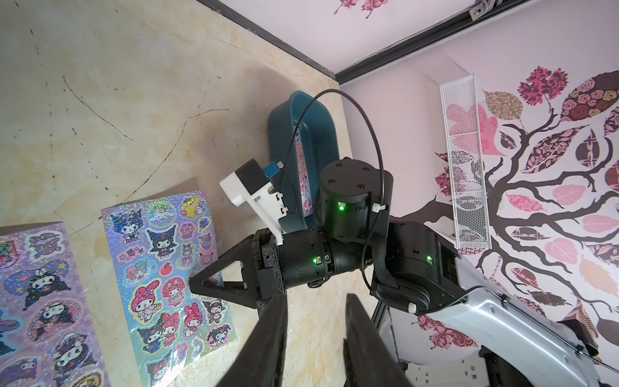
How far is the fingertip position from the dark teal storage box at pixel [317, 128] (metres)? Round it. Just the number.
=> 0.42
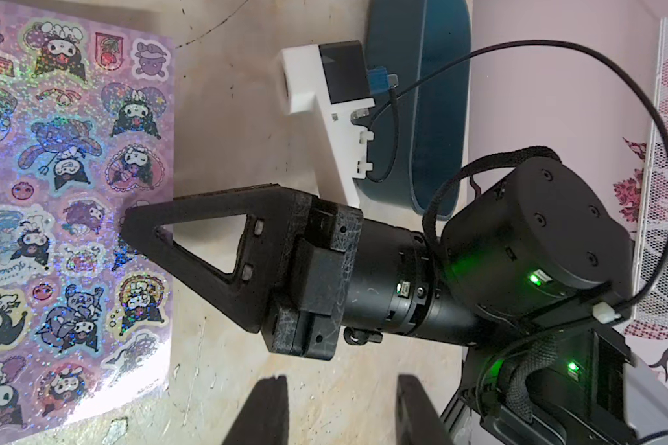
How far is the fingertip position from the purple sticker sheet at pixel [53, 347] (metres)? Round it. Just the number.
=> 0.16
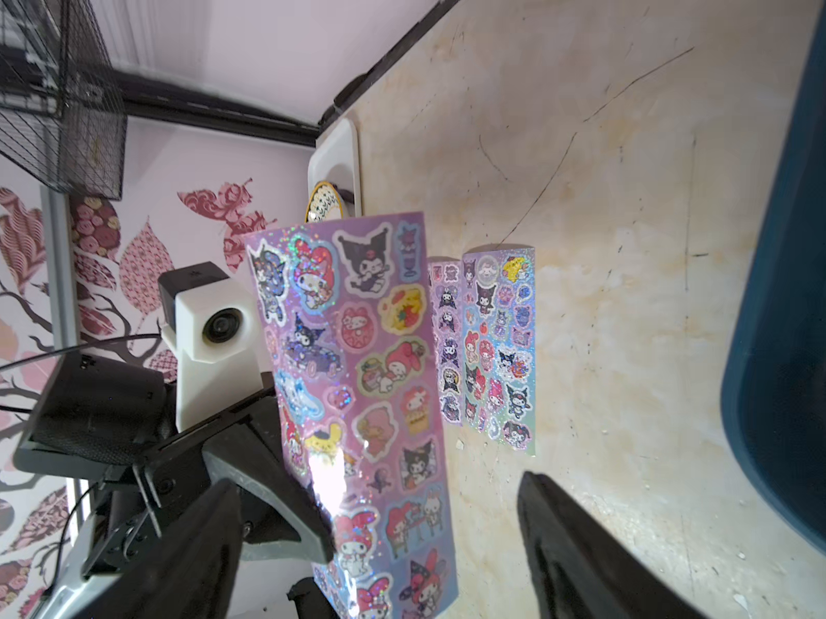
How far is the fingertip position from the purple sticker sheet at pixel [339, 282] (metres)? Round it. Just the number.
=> 0.06
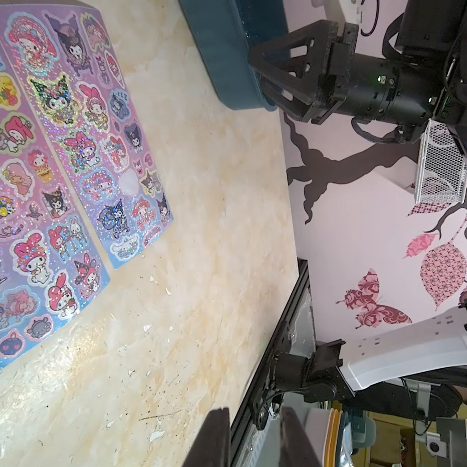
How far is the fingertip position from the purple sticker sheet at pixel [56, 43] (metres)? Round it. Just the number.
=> 0.24
